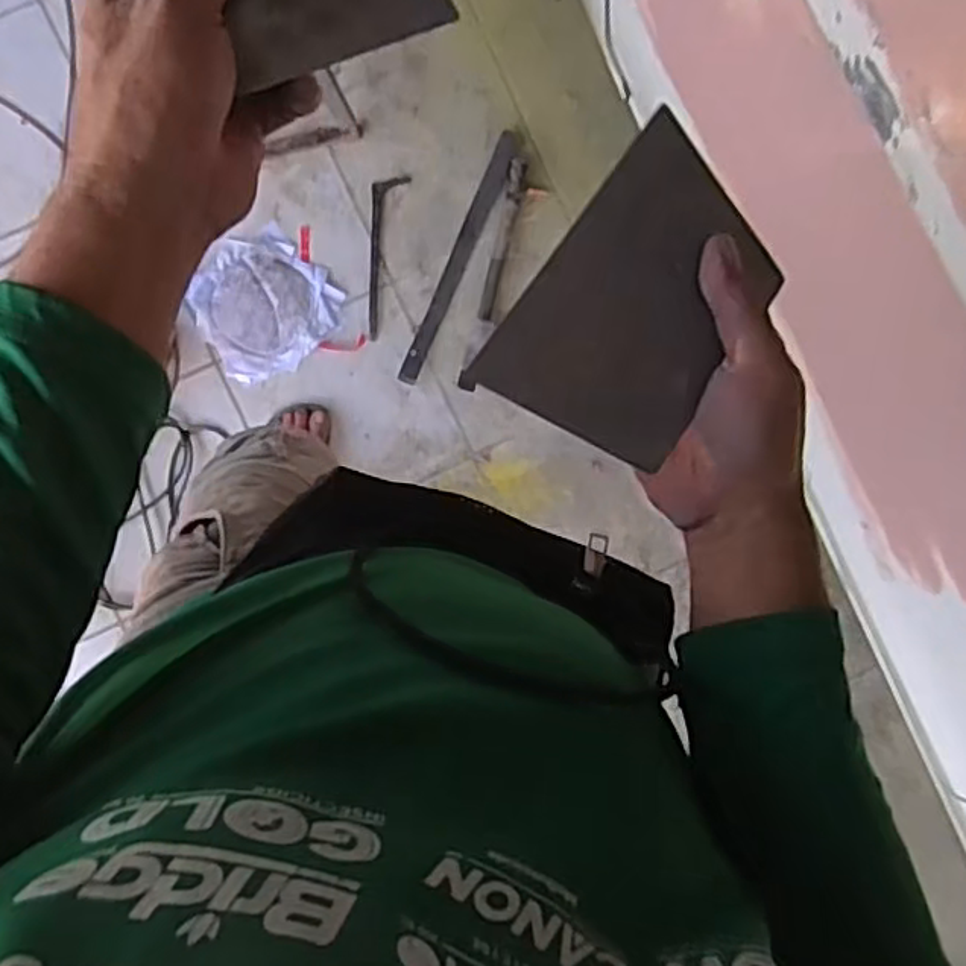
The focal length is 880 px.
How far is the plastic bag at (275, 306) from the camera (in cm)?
145.5
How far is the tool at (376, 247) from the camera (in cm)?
147.2
